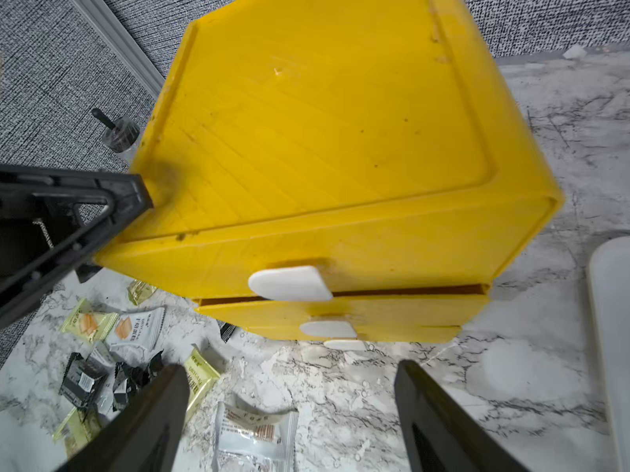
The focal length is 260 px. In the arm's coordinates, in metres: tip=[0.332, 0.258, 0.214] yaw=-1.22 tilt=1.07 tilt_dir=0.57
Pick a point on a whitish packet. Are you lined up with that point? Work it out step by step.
Whitish packet: at (254, 433)
Going straight down, the gripper lands at: (367, 399)
Offset right in the image ≈ -0.109 m
Offset up in the image ≈ -0.028 m
Image right, in the arm's axes = (cos(yaw), sin(yaw)) = (cos(-1.22), sin(-1.22)) = (0.344, -0.939)
Image up, in the arm's axes = (-sin(yaw), cos(yaw)) = (0.939, 0.344)
Move = offset right × image right + offset up × image up = -0.109 × (0.344, -0.939) + (-0.028) × (0.939, 0.344) = (-0.064, 0.093) m
Goal = tip + move = (0.332, 0.258) + (-0.064, 0.093) = (0.268, 0.351) m
Length of the move = √((-0.064)² + 0.093²) = 0.113 m
Lined up (within 0.02 m)? 0.113 ≥ 0.02, so no
